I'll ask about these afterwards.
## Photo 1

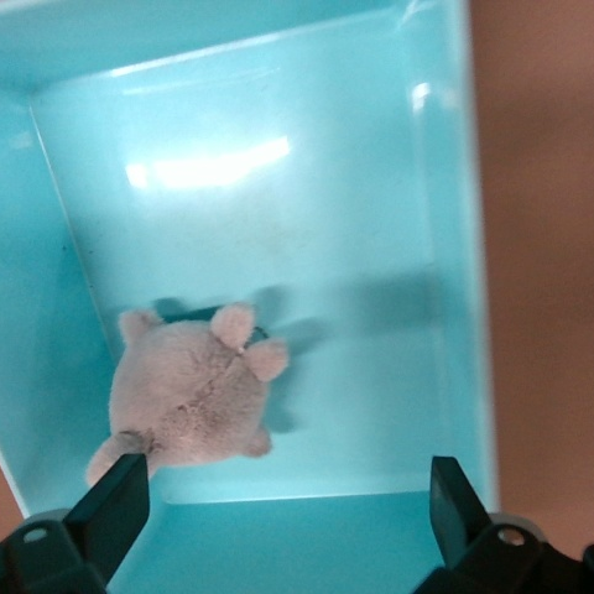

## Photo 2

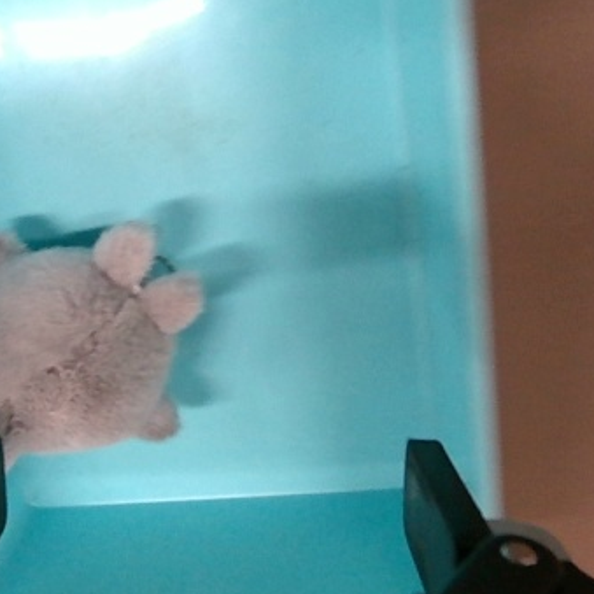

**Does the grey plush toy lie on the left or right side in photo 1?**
Left.

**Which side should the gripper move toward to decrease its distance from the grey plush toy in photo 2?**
Left.

